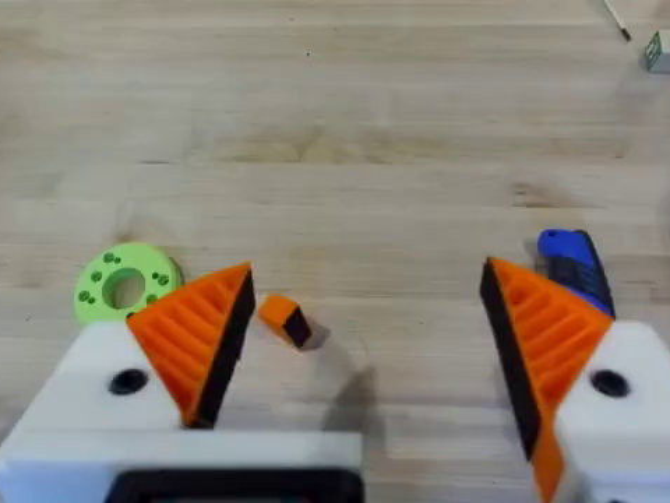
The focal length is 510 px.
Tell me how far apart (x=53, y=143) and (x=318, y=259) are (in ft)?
1.024

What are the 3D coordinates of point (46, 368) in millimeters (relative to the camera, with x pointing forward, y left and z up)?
(448, 246, -100)

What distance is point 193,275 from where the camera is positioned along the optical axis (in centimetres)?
47.0

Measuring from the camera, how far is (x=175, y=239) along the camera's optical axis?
0.485 m

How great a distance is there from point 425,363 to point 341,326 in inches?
3.03

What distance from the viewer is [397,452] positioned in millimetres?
399

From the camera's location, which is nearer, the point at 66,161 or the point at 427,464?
the point at 427,464

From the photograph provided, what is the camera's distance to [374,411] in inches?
16.20

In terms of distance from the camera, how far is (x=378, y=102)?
528mm

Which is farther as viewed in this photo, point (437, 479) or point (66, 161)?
point (66, 161)

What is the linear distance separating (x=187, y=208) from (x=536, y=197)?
1.086ft

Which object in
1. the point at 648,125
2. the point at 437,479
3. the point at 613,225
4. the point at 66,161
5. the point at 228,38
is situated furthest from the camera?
the point at 228,38

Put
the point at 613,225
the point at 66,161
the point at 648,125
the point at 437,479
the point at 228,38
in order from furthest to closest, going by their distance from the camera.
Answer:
1. the point at 228,38
2. the point at 66,161
3. the point at 648,125
4. the point at 613,225
5. the point at 437,479

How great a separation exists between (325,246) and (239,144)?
0.146 m

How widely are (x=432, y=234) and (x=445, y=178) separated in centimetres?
6.1

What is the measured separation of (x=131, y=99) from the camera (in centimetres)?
55.5

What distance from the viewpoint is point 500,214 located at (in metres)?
0.468

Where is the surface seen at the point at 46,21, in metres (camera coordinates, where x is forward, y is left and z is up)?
(0.612, 0.341, 0.272)

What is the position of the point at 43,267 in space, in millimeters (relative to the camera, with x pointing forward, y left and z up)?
(485, 270, -15)

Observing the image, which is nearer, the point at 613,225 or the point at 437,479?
the point at 437,479

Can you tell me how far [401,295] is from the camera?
0.446 meters

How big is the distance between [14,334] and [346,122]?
364 millimetres

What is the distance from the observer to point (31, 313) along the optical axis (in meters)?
0.468
